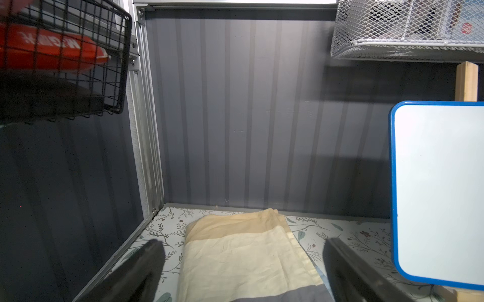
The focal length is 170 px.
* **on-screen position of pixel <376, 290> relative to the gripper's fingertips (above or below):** below
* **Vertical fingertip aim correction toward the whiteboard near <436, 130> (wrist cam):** up
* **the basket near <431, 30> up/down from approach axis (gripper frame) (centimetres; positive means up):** 13
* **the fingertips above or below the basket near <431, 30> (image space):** below
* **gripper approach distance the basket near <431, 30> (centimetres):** 25
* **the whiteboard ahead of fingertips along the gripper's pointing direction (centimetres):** 15
